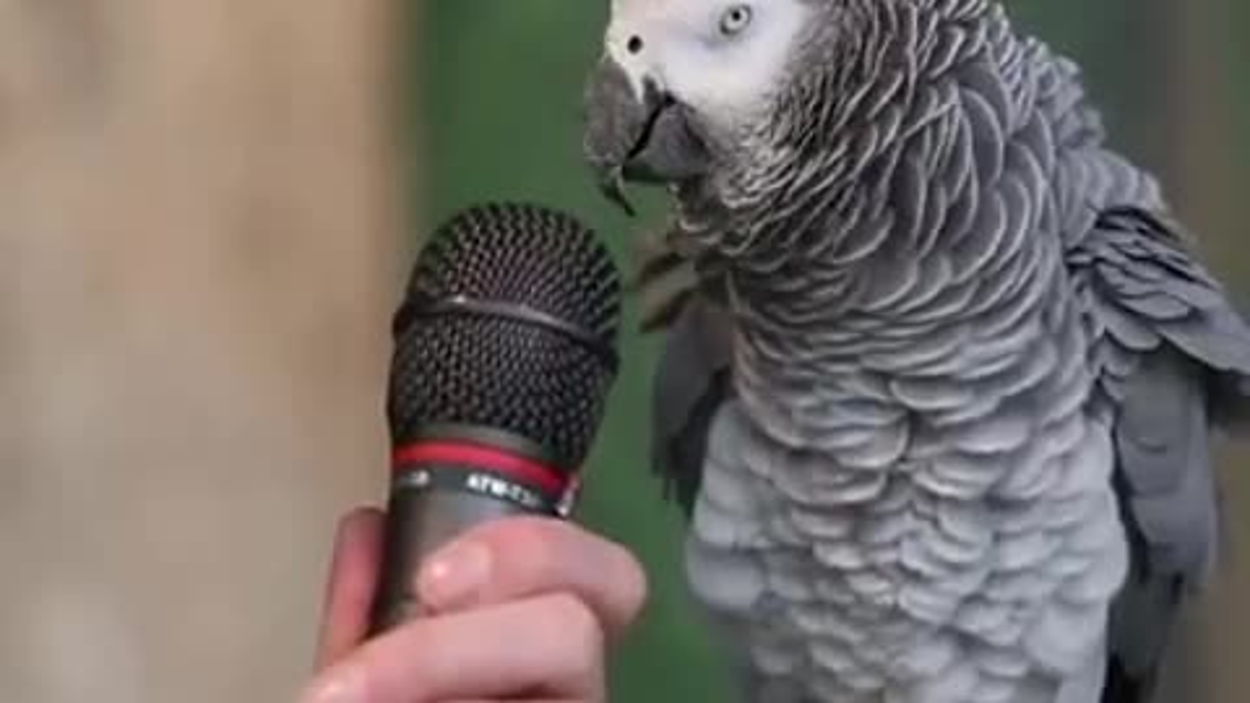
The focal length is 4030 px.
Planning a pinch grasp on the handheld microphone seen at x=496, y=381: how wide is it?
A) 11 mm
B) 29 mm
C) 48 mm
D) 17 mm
C)
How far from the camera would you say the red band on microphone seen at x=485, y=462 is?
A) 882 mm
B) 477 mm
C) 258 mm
A)
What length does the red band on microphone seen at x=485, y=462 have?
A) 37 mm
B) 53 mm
A)
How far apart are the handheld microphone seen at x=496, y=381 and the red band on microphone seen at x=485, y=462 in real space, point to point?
18 mm.
